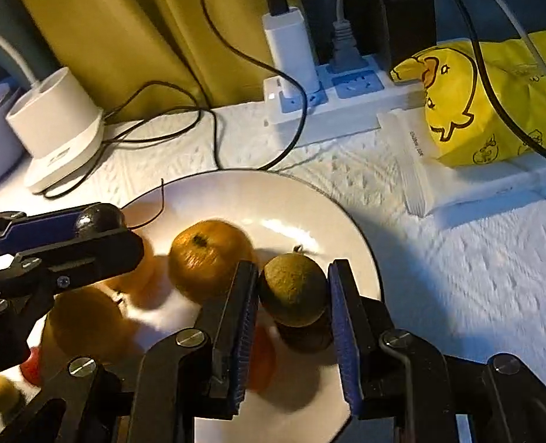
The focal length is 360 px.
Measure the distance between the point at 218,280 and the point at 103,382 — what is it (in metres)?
0.088

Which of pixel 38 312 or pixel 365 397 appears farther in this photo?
pixel 38 312

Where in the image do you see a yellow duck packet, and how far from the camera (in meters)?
[519, 102], 0.139 meters

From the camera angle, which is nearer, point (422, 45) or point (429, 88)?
point (429, 88)

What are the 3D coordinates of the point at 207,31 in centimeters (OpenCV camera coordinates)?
(-5.6, -15.4, 26.2)

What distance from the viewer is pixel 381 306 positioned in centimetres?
9.7

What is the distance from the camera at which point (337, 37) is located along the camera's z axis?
0.241 m

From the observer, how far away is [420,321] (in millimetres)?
152

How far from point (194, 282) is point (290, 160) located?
0.398ft

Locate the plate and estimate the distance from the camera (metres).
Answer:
[343, 236], 0.165 metres

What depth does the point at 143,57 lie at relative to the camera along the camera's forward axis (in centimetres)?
29.3

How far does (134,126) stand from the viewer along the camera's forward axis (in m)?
0.338

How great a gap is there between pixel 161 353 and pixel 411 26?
0.750 ft

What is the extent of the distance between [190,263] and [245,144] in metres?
0.141

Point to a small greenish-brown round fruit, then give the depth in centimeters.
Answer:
(293,288), 11.2 centimeters

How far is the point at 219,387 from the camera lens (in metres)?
0.072

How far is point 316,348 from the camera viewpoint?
14.5 centimetres

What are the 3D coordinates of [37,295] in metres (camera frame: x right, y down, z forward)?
(-0.076, 0.026, 0.097)

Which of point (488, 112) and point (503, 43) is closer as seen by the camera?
point (488, 112)

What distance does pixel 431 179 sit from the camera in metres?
0.179
